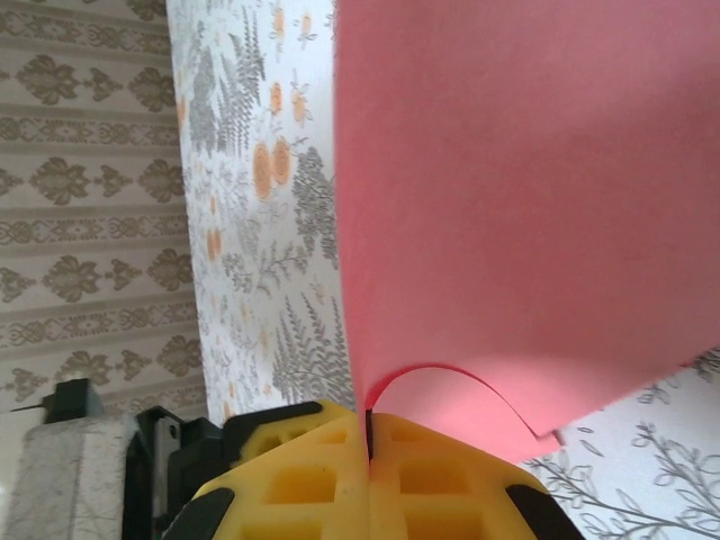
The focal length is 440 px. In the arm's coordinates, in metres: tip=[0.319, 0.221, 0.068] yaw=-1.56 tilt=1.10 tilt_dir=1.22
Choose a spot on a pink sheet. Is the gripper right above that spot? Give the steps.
Pink sheet: pixel (529, 145)
Where the gripper would land: (536, 387)
Error right in the picture: about 0.000 m
Error up in the picture: about 0.063 m
Picture right, in the arm's axes = (cos(yaw), sin(yaw)) = (cos(-1.56), sin(-1.56)) = (0.011, -1.000)
Picture up, in the arm's axes = (-sin(yaw), cos(yaw)) = (1.000, 0.011)
Move = error right * picture right + error up * picture up = 0.000 * (0.011, -1.000) + 0.063 * (1.000, 0.011) = (0.063, 0.001) m
New position = tip + move = (0.319, 0.221) + (0.063, 0.001) = (0.382, 0.222) m
Length of the move = sqrt(0.063^2 + 0.001^2) = 0.063 m
Lined up (within 0.02 m)? 0.063 >= 0.02, so no
